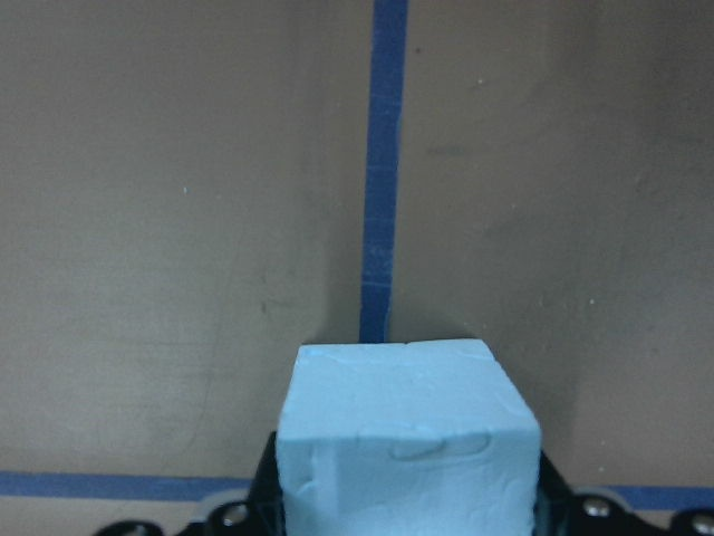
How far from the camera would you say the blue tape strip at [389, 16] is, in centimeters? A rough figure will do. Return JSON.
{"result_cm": 15}

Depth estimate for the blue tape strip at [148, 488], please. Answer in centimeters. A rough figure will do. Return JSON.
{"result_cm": 18}

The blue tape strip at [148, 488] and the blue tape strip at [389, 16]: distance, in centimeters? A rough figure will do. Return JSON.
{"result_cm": 17}

